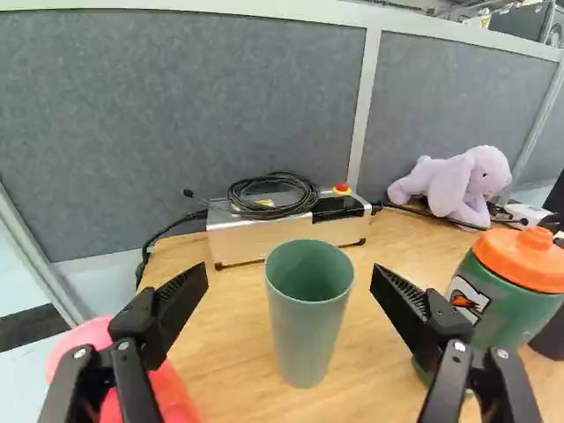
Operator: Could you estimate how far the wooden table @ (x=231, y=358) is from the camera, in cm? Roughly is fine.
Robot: About 29 cm from the camera.
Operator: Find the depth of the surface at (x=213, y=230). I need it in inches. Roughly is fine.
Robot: Roughly 16 in.
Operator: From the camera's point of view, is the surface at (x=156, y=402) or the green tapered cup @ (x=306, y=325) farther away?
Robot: The green tapered cup @ (x=306, y=325) is more distant.
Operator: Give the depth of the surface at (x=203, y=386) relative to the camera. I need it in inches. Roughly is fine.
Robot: Roughly 10 in.
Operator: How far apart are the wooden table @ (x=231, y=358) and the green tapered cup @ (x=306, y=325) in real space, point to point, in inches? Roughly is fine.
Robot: Close to 7 in.
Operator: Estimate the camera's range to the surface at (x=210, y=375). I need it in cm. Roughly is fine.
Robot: Around 27 cm.
